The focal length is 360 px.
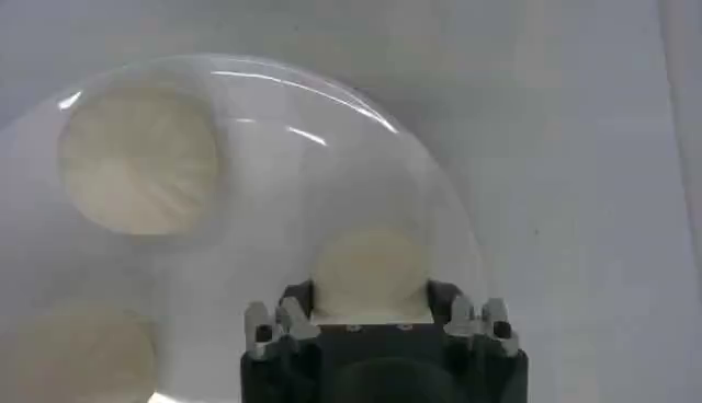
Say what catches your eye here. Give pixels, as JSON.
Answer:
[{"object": "baozi", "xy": [368, 274]}]

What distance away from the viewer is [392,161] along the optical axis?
22.8cm

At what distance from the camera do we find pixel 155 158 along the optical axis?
0.682ft

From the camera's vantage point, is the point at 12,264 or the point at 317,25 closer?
the point at 12,264

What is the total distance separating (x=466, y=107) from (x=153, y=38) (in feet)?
0.709

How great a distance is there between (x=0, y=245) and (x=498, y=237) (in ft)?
0.973

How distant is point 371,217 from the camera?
232mm

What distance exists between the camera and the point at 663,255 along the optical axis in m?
0.281

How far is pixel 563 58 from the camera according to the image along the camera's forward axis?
28.2cm

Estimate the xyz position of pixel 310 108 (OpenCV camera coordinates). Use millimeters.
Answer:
(-26, -60, 220)

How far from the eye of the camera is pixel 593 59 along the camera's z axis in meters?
0.287

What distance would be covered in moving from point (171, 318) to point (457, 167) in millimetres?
209

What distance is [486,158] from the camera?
10.24 inches

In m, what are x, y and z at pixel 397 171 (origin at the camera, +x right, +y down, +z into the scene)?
(0.028, -0.022, 0.229)

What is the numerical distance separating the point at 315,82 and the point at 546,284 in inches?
8.43

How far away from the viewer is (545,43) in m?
0.280

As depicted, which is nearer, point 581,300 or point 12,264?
point 12,264
